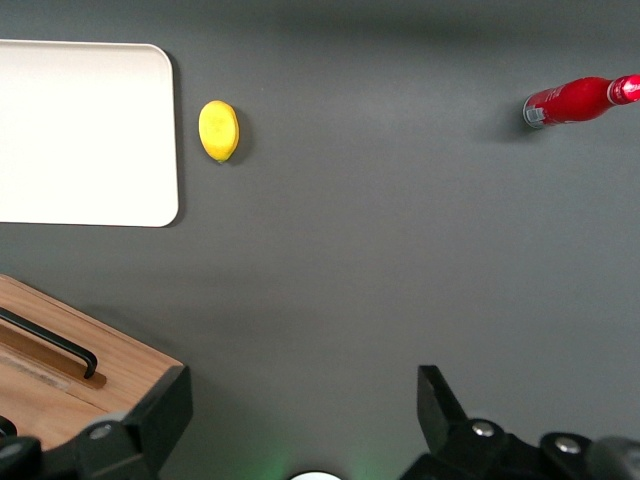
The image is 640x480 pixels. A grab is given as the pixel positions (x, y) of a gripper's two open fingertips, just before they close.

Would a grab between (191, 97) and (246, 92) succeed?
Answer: No

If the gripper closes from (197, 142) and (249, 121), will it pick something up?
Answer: Yes

